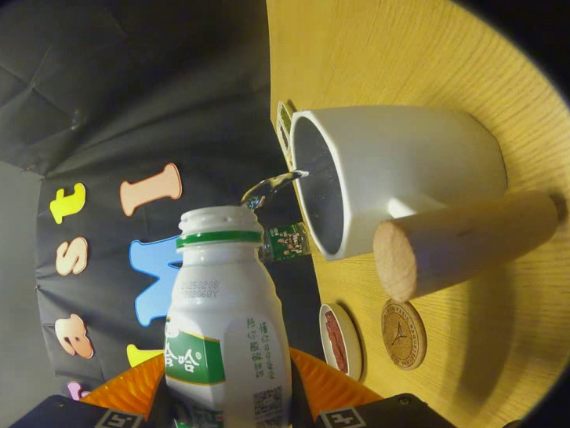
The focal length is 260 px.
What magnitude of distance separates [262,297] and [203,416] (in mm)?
63

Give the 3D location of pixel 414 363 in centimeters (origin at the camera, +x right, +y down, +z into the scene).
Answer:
(13.8, 15.6, 18.9)

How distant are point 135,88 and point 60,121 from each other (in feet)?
1.385

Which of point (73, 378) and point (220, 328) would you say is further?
point (73, 378)

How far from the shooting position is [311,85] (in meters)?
0.350

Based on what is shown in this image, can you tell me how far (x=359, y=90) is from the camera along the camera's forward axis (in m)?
0.229

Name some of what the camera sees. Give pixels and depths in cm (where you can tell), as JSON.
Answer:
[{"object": "thick wooden handle", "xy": [463, 242]}, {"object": "thin clear stream", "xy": [271, 186]}, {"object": "wooden table", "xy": [393, 34]}, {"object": "white bottle", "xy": [228, 341], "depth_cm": 8.0}, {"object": "white cup", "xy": [393, 168]}, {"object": "small white dish", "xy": [341, 341]}]

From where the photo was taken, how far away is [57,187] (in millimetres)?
977

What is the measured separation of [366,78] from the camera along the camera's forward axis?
206 millimetres

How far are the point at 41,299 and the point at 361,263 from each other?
4.690 ft

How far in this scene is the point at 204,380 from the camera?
71 mm

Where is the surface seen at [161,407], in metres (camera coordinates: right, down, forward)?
(-0.044, 0.085, 0.063)

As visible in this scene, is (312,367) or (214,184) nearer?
(312,367)

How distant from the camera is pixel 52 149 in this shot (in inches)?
34.17

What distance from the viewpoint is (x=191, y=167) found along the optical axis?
3.083 ft

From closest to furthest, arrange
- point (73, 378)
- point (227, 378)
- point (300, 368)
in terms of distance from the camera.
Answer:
point (227, 378), point (300, 368), point (73, 378)

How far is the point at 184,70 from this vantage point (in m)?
0.772

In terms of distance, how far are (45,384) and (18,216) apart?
1.198 m
